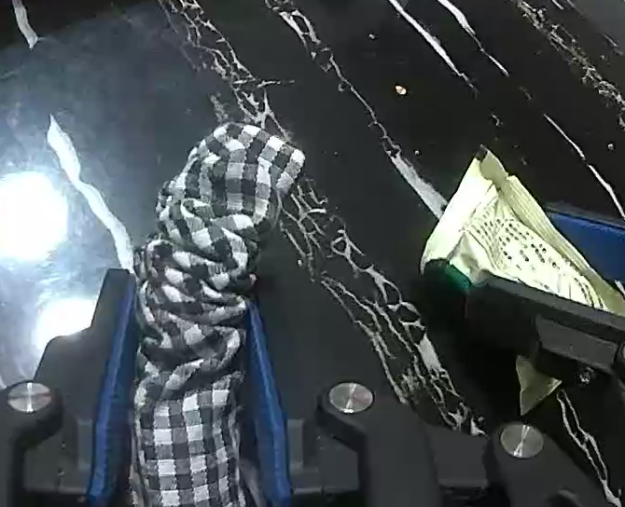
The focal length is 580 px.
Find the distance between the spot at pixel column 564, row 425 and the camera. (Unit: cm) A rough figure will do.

about 16 centimeters

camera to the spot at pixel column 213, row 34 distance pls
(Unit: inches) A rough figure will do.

about 8 inches

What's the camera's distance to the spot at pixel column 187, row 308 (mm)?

about 104 millimeters

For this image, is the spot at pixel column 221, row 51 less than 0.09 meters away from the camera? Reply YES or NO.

NO

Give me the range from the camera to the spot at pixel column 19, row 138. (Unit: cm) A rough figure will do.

about 15 centimeters

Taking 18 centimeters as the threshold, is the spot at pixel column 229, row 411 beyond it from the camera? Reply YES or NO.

NO

